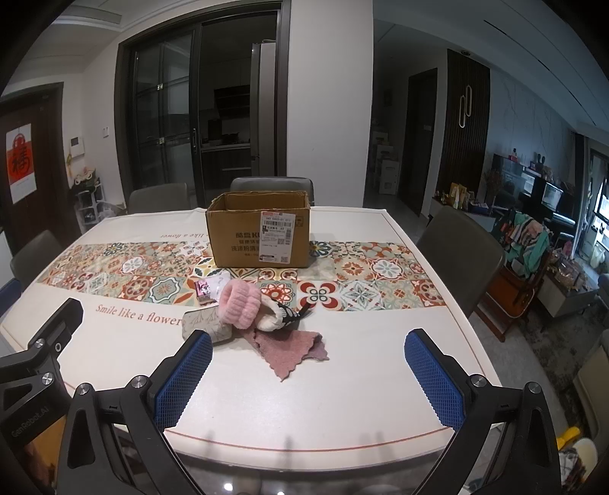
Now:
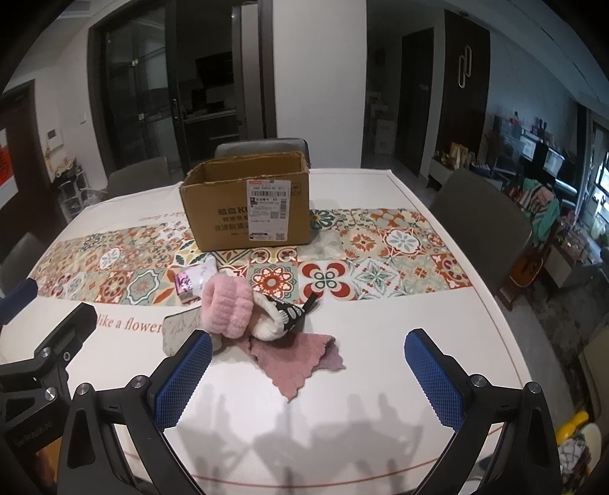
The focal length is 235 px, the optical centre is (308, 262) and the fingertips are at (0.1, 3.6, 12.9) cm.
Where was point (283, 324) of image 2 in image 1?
[282, 317]
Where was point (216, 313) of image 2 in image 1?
[232, 305]
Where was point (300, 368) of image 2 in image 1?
[293, 356]
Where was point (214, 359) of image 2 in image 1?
[224, 348]
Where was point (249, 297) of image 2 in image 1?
[258, 298]
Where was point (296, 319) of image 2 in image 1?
[292, 318]
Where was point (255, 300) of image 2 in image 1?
[262, 300]
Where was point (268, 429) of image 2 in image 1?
[264, 402]
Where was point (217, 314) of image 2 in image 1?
[233, 306]
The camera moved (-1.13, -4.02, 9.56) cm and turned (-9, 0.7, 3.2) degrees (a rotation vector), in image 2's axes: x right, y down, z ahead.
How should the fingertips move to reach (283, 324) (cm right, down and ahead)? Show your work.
Same point in image 1: (282, 317)
Lens distortion: small
Corrected for the turn = (282, 317) rotated by (9, -0.7, -3.2) degrees = (282, 281)
Shift in y = 281 - 324 = -43 px
Pixels from centre = 281 - 262 = 19 px
Depth = (focal length * move down - pixels from centre * move ahead) / shift = (235 * (-4.02) - 19 * 9.56) / (-43) = (-944.7 - 181.64) / (-43) = -1126.34 / (-43) = 26.2 cm
Right of the camera ~ -2.9 cm
Down from the camera ~ 7.1 cm
From the fingertips = (right, down, depth) - fingertips = (-2.9, 7.1, 26.2) - (0.1, 3.6, 12.9) = (-3.0, 3.5, 13.3) cm
Would closing now pinch that exact spot? no
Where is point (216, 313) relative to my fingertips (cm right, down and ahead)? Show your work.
Same point in image 1: (232, 305)
Lens distortion: small
Corrected for the turn = (232, 305) rotated by (9, -0.7, -3.2) degrees = (232, 272)
Shift in y = 272 - 313 = -41 px
Pixels from centre = 272 - 262 = 10 px
Depth = (focal length * move down - pixels from centre * move ahead) / shift = (235 * (-4.02) - 10 * 9.56) / (-41) = (-944.7 - 95.6) / (-41) = -1040.3 / (-41) = 25.4 cm
Right of the camera ~ -10.7 cm
Down from the camera ~ 5.9 cm
From the fingertips = (right, down, depth) - fingertips = (-10.7, 5.9, 25.4) - (0.1, 3.6, 12.9) = (-10.8, 2.3, 12.5) cm
Would closing now pinch that exact spot? no
